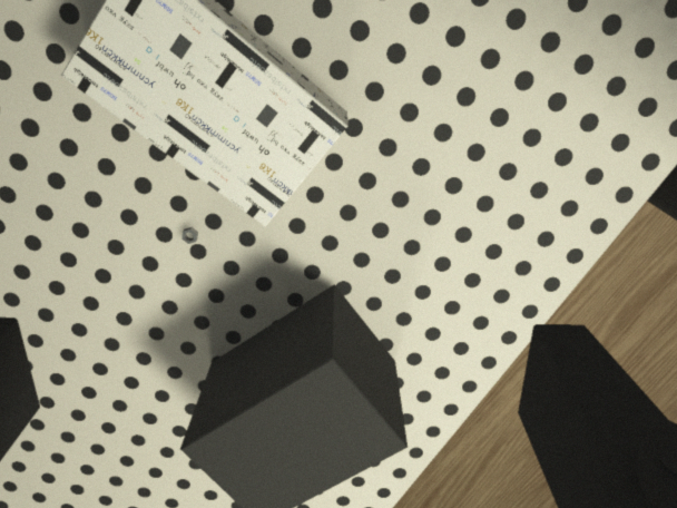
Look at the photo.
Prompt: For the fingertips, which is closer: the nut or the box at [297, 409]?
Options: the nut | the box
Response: the box

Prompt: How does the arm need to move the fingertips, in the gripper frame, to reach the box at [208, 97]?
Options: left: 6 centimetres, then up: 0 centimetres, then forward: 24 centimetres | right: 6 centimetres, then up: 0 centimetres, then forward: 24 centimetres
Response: left: 6 centimetres, then up: 0 centimetres, then forward: 24 centimetres

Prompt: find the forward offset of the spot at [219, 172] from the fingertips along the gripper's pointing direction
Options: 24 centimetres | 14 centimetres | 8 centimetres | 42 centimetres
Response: 24 centimetres

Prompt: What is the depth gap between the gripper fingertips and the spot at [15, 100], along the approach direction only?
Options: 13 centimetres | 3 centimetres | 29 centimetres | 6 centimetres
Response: 29 centimetres

